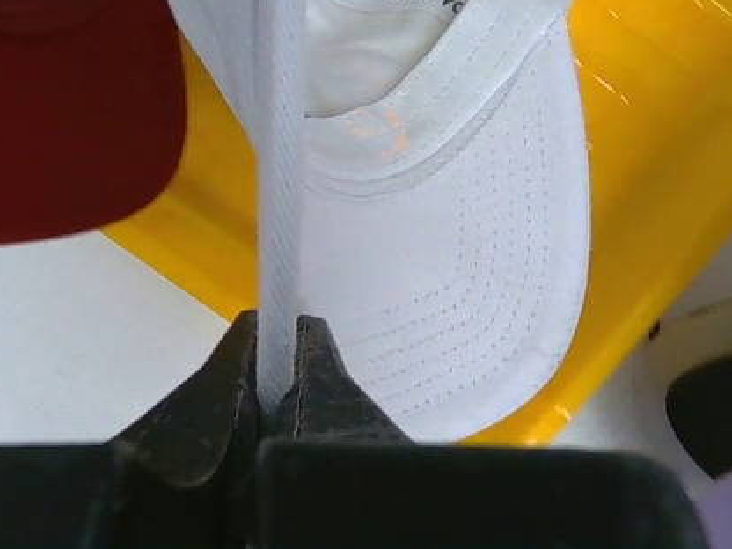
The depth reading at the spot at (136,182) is 266 millimetres.
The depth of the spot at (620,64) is 319 millimetres.
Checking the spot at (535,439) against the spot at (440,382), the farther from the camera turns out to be the spot at (535,439).
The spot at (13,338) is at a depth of 339 millimetres.
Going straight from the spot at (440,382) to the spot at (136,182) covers 144 millimetres.
